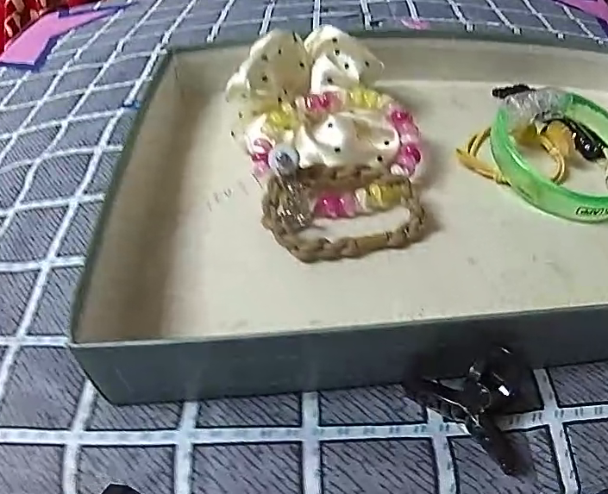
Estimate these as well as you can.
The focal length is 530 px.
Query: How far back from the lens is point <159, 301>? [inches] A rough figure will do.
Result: About 8 inches from the camera.
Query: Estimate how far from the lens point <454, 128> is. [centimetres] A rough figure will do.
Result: 27 centimetres.
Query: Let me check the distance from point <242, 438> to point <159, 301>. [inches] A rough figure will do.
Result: About 3 inches apart.
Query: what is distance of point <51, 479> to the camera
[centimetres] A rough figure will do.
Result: 15 centimetres from the camera.
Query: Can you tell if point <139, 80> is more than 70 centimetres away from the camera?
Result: No
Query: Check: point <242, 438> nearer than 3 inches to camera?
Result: No
